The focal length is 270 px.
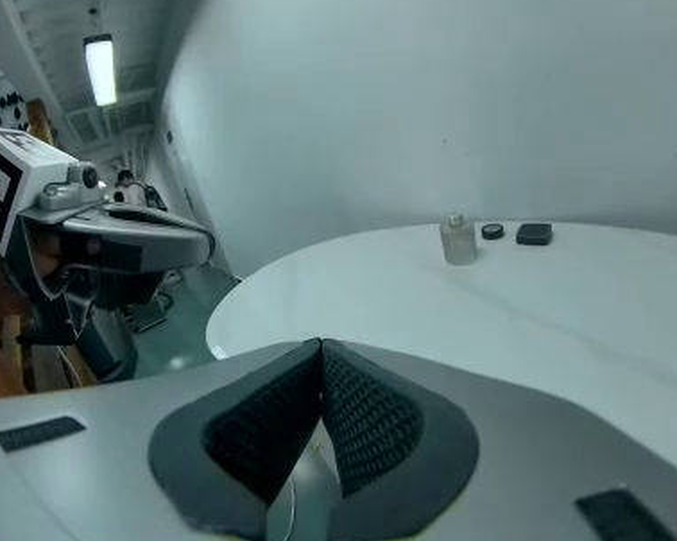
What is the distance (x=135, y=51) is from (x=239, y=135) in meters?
1.810

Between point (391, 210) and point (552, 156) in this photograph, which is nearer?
point (552, 156)

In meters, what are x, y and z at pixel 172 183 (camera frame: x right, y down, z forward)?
(-2.392, -1.173, 3.351)

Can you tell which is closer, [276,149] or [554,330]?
[554,330]

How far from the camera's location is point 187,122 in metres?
1.909

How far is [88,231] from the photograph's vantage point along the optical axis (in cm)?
13.7

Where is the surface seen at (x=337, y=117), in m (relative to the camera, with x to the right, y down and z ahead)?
(0.000, -0.504, 0.800)

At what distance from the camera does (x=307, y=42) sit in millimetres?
702

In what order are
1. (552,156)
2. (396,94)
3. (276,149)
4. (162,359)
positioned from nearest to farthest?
(552,156), (396,94), (276,149), (162,359)

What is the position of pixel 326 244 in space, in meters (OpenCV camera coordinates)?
(-0.037, -0.081, 0.852)

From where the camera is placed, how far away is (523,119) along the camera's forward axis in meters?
0.452

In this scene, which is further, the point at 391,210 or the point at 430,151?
the point at 391,210

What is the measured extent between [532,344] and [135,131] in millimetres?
4671

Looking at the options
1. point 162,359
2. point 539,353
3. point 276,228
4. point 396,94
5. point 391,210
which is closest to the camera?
point 539,353

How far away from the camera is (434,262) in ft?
1.843

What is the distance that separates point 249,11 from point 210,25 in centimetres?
47.6

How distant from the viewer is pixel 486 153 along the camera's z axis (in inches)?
21.71

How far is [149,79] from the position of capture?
2135 mm

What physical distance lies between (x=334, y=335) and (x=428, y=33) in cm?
69.1

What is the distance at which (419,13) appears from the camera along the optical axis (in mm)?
447

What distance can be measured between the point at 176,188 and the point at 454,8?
3949 millimetres

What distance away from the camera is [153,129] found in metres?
3.117

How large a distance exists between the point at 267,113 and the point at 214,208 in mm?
1533
